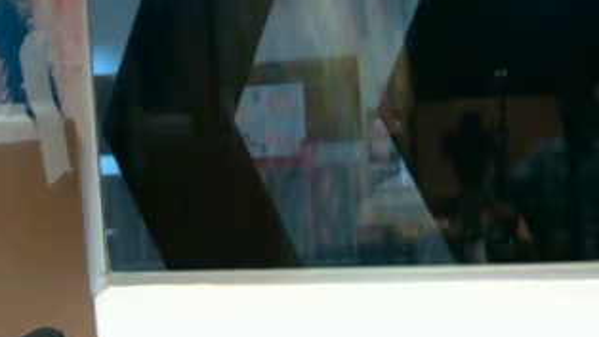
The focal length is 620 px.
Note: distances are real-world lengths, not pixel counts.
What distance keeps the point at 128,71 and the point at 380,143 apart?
368mm

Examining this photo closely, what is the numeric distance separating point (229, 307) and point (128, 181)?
22.8 centimetres

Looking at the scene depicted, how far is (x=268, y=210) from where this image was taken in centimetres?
85.8

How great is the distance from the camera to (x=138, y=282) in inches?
35.78

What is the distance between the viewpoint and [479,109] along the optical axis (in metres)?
0.771

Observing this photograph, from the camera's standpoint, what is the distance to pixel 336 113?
819 millimetres

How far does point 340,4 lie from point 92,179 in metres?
0.420

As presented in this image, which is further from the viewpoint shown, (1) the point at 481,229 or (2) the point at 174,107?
(2) the point at 174,107

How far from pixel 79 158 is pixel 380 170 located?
40.8 centimetres

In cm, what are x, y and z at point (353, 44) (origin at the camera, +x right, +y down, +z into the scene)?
(7.2, -16.2, 80.3)

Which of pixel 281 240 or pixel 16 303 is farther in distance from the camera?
pixel 281 240

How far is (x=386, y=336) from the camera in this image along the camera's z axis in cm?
81.4

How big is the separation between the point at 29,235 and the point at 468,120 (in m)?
0.557

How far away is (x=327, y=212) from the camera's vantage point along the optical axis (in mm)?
837

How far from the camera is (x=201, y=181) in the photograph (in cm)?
87.7

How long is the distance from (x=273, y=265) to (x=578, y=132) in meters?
0.439

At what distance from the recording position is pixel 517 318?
2.524 ft

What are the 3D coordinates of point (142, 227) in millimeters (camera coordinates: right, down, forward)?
(-220, 83, 905)

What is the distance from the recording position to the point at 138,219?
0.905 m

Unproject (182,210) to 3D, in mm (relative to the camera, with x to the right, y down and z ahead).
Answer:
(-161, 58, 889)
